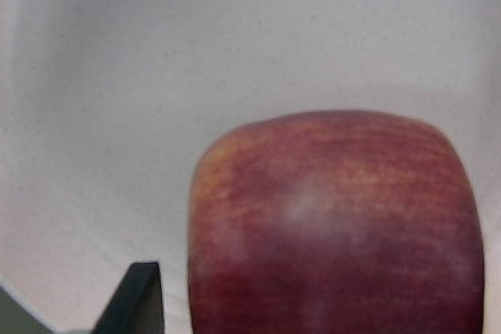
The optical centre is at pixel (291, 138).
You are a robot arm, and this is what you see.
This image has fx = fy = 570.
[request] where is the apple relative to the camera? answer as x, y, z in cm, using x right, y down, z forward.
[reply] (0.9, 2.0, 11.2)
